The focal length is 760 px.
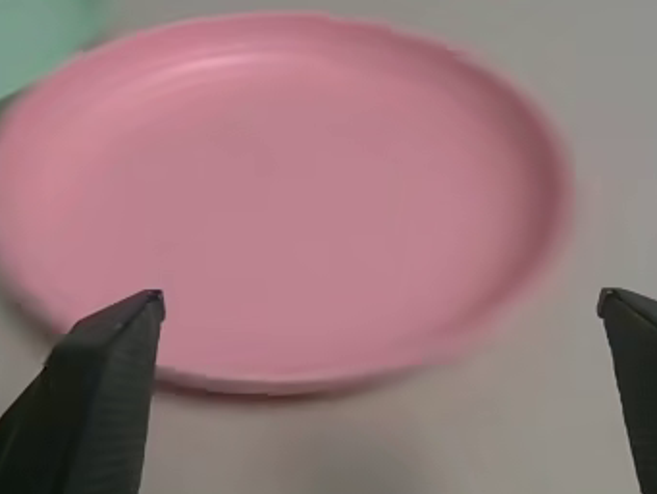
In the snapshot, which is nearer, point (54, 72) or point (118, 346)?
point (118, 346)

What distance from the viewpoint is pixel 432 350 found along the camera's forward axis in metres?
0.224

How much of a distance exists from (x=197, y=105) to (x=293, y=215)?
0.246 feet

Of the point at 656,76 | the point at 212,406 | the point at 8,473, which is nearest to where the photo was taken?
the point at 8,473

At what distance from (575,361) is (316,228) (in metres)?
0.098

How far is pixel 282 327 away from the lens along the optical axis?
0.238 m

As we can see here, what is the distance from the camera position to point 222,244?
262 mm

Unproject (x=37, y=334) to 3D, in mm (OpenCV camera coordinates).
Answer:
(-91, 27, 235)

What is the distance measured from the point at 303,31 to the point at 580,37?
13.8cm

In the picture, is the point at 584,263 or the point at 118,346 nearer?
the point at 118,346

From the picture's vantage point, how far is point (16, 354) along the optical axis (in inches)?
9.02

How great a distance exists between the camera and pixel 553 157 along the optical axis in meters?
0.270

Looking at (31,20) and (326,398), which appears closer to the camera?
(326,398)

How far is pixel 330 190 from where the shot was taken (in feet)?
0.934

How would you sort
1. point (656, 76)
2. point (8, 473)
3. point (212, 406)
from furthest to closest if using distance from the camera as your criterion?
point (656, 76) > point (212, 406) > point (8, 473)

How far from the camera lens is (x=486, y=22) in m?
0.382

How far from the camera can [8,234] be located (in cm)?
24.1

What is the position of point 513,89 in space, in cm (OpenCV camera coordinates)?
(7.1, -6.0, 29.5)

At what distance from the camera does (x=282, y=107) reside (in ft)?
1.044

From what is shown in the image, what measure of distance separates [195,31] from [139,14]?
0.200ft

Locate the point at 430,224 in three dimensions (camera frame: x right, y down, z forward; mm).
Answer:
(36, -8, 272)

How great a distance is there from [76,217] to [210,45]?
0.111 m

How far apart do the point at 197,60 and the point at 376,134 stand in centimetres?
8.6
